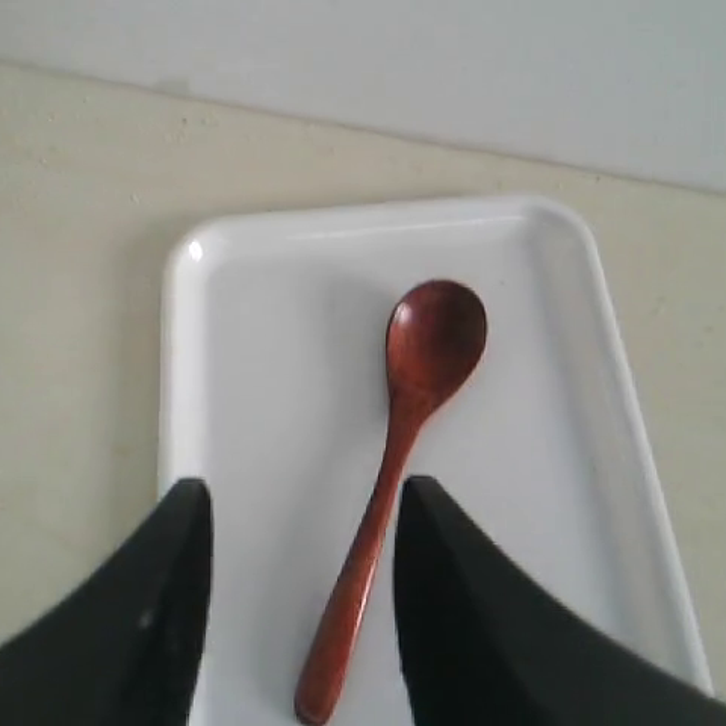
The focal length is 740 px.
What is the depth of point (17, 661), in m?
0.068
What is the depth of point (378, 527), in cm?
29.3
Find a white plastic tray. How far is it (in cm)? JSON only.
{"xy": [277, 301], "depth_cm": 34.3}
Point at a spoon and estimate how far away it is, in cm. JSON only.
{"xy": [439, 321], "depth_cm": 32.4}
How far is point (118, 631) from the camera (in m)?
0.074
